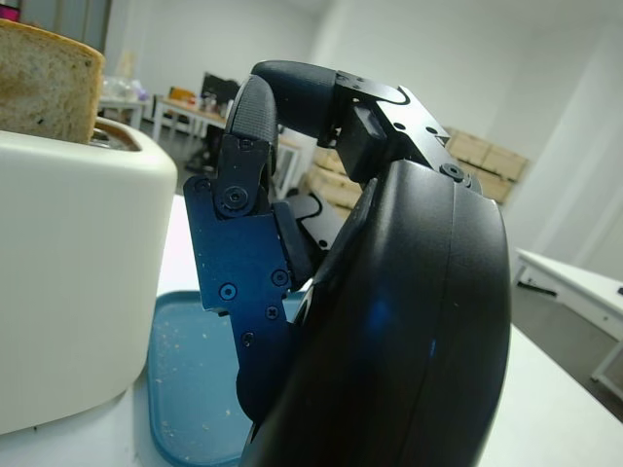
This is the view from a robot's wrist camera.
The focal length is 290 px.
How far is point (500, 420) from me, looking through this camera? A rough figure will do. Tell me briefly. The z-distance from the camera to point (500, 420) is 32 centimeters.
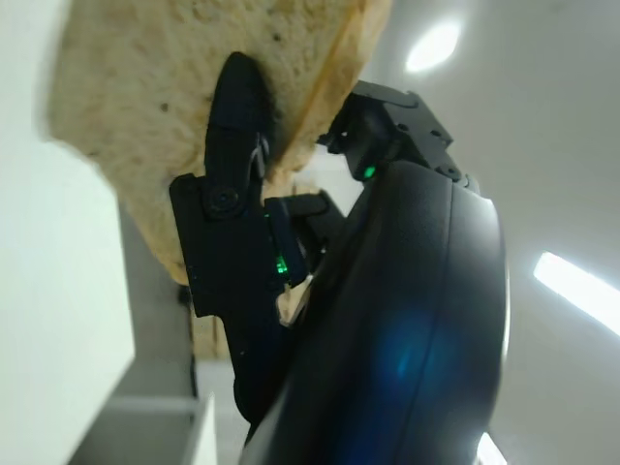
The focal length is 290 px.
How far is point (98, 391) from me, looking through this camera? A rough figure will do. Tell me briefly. The z-distance from the camera to point (98, 391) is 53 centimeters.
